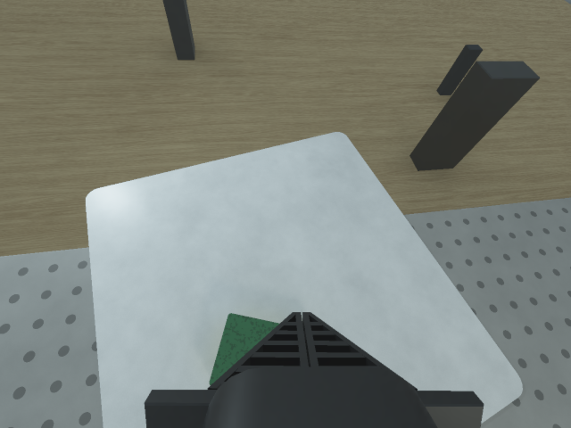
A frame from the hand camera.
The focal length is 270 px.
Query: Are the camera and the spot at (460, 74) more than 0.91 m apart? Answer yes or no.
Result: yes
Query: I'm trying to tell which is farther from the camera, the spot at (70, 160) or the spot at (104, 105).
Result: spot at (104, 105)
Query: camera-to-spot at (278, 44) minus camera-to-spot at (482, 334)? (in metres) Leave out the unit.
Result: 2.01
Query: What's the camera depth reading for the spot at (356, 256)? (in metres) Leave out the unit.
Result: 0.36
Query: Tell me the distance from the viewpoint to the spot at (537, 213). (in metres) Leave out the unit.
Result: 0.43
Query: How far do you reckon the spot at (537, 213) is from the spot at (460, 74)? (in metres) Leave out the unit.
Result: 2.12
